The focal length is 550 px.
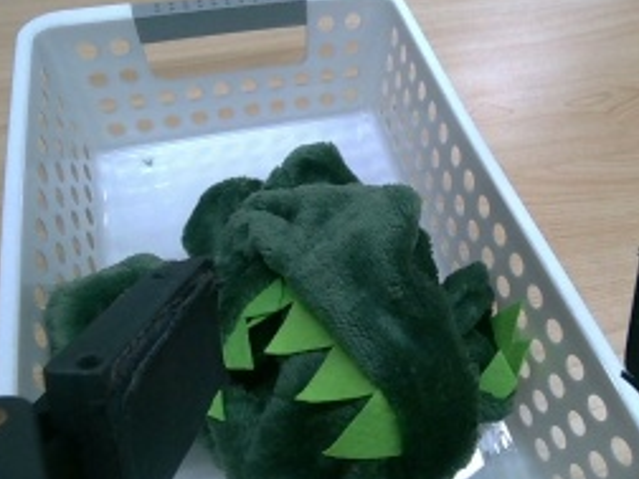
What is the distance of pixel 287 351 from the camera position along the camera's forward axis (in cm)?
14.9

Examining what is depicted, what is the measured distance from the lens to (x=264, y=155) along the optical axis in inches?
11.99

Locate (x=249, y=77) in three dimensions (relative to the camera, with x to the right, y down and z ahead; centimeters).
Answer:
(-3.5, -8.3, 28.9)

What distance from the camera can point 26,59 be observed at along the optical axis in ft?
0.769

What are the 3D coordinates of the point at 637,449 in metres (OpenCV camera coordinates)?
(0.092, 0.061, 0.149)

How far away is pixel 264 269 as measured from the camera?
0.176 metres

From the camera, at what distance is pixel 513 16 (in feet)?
1.287

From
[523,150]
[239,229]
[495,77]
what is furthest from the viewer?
[495,77]

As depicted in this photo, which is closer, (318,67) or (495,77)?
(318,67)

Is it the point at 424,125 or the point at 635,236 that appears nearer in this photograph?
the point at 424,125

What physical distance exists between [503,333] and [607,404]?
5.1cm

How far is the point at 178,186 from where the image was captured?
0.291 metres

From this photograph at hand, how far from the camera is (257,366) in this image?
16.8 cm

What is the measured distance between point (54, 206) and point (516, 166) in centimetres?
23.2

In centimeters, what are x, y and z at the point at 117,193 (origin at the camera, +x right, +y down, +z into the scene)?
(-10.1, -2.3, 28.7)

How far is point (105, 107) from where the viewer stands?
0.930 feet

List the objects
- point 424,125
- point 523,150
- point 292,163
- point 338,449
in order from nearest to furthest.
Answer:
1. point 338,449
2. point 292,163
3. point 424,125
4. point 523,150

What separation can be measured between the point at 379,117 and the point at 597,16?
215mm

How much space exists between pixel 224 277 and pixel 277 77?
0.144 metres

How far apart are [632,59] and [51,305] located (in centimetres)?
38.4

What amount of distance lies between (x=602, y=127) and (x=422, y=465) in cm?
27.4

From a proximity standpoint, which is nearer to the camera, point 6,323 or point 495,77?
point 6,323

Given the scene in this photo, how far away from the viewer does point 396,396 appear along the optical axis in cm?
12.9
